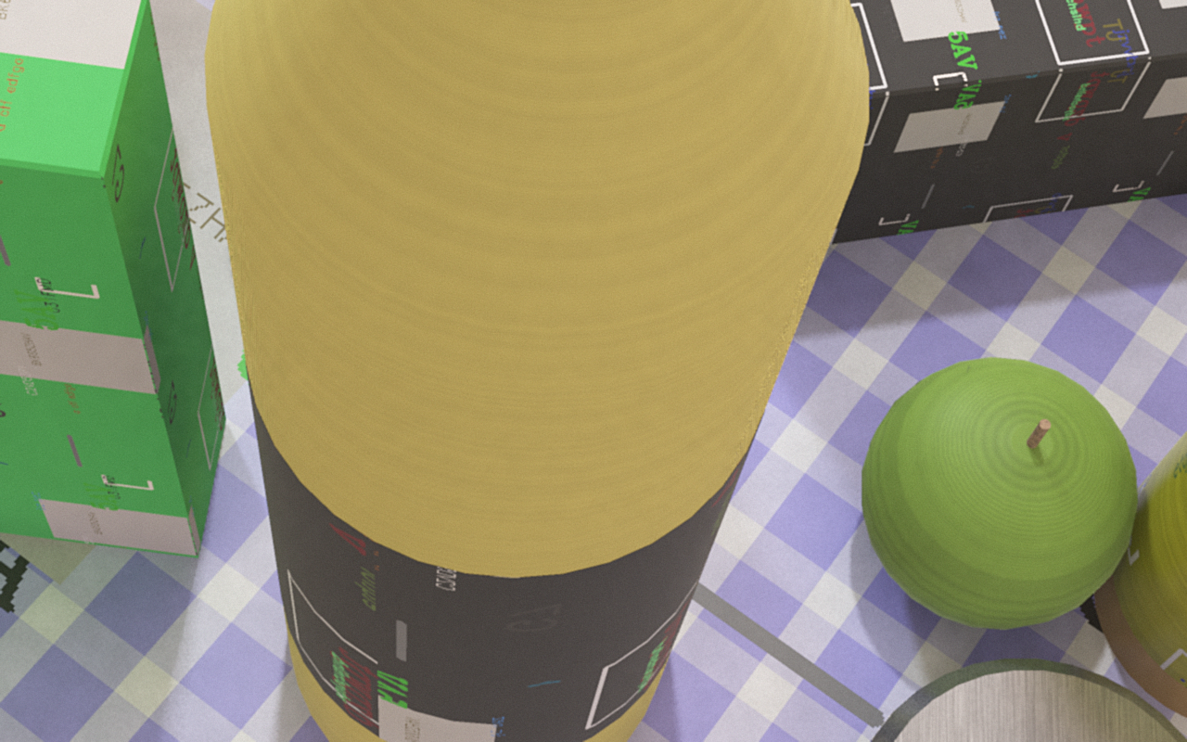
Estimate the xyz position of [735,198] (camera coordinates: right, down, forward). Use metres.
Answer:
(0.017, -0.021, 0.250)

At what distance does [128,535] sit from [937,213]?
8.54 inches

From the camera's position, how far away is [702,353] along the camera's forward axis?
0.871 feet

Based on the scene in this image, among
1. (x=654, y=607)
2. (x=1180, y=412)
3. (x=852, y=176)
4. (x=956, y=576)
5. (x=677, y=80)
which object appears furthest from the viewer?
(x=1180, y=412)

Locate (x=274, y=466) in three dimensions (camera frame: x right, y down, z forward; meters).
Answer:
(-0.053, 0.016, 0.342)

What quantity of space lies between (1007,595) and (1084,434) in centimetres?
3.9

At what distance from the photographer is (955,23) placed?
0.480m

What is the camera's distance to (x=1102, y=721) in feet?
1.473

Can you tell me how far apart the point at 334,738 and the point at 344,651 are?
7.7 cm

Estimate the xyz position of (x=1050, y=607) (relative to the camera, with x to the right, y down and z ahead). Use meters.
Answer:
(0.101, 0.053, 0.460)

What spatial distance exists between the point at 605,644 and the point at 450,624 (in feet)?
0.114

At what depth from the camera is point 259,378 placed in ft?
1.036

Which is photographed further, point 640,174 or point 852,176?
point 852,176

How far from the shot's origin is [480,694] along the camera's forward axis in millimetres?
383

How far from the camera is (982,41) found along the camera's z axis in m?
0.479

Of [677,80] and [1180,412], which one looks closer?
[677,80]

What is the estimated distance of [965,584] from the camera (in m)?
0.455

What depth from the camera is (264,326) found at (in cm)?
28.9

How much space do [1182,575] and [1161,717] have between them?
0.105 ft

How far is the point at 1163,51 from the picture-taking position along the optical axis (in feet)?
1.582

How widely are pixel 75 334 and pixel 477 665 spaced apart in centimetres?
9.6

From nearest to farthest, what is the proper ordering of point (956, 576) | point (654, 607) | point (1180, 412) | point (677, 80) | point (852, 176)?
1. point (677, 80)
2. point (852, 176)
3. point (654, 607)
4. point (956, 576)
5. point (1180, 412)

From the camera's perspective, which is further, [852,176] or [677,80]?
[852,176]
